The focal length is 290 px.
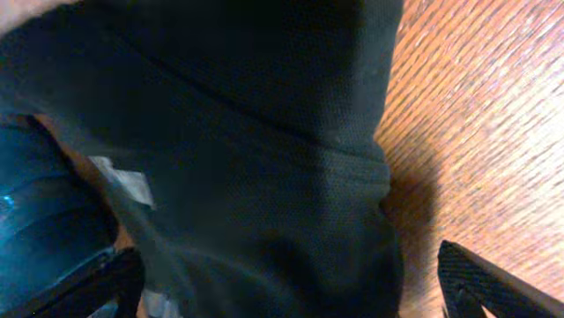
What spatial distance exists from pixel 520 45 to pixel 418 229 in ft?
0.213

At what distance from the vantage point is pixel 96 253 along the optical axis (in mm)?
172

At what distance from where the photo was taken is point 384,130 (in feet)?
0.331

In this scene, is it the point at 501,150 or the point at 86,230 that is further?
the point at 86,230

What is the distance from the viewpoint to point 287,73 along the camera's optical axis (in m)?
0.070

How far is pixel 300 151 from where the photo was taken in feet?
0.248

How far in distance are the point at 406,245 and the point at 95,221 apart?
18.2cm

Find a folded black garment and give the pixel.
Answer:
(264, 151)

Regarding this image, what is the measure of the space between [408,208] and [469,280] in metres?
0.037

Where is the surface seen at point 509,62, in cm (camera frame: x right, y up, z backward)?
(6.5, 2.7, -8.0)

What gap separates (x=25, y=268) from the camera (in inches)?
6.29

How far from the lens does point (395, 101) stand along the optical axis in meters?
0.097

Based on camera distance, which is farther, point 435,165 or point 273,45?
point 435,165

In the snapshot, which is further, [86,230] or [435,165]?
[86,230]

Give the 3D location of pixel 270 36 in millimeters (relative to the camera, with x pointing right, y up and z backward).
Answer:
(-2, 28, -67)

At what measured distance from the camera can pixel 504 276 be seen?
61 mm

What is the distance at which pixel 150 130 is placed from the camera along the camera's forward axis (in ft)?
0.249

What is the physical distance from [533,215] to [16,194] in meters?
0.246
